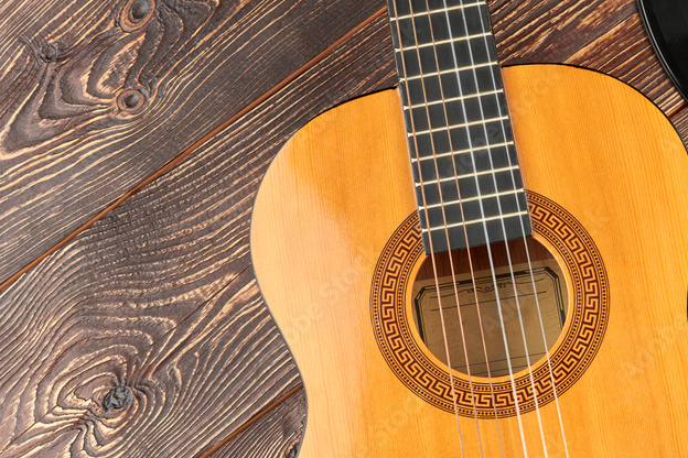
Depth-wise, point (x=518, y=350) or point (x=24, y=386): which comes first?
Point (x=518, y=350).
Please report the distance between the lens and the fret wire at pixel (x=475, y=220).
0.453 m.
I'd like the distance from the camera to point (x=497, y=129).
Point (x=497, y=129) sits about 0.456 m away.
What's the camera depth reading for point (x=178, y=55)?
Looks like 0.602 m.
